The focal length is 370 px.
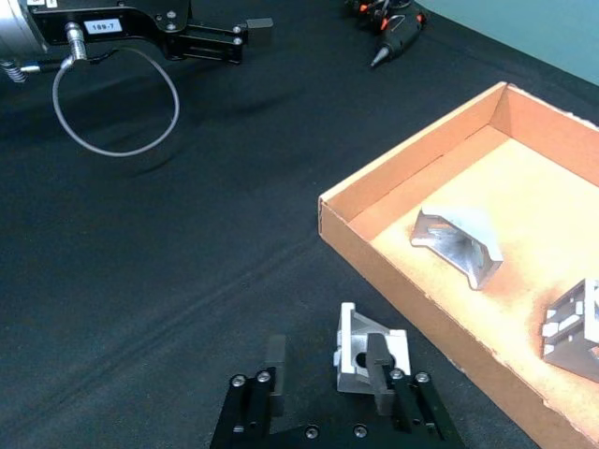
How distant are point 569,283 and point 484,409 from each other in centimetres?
10.4

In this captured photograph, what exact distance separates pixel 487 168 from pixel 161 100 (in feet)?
0.993

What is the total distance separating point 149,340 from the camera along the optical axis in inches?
8.52

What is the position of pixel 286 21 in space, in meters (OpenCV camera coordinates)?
(-0.015, -0.256, 0.458)

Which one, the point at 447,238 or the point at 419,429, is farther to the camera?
the point at 447,238

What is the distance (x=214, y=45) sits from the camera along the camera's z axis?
24.6cm

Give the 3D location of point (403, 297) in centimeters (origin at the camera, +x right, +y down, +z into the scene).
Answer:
(6.0, 4.2, 21.2)

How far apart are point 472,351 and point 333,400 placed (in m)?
0.076

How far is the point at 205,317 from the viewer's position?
22.4 centimetres

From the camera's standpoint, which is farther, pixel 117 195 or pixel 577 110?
pixel 577 110

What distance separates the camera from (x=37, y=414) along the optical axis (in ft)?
0.634

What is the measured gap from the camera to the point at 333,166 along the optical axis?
302mm

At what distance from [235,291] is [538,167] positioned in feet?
0.846

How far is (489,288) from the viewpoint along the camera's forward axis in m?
0.232

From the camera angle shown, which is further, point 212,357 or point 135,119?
point 135,119

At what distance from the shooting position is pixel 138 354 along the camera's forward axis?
21.2 cm

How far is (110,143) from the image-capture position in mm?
321

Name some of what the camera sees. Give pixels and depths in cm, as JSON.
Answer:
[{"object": "angle iron", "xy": [372, 354], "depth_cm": 15.1}]
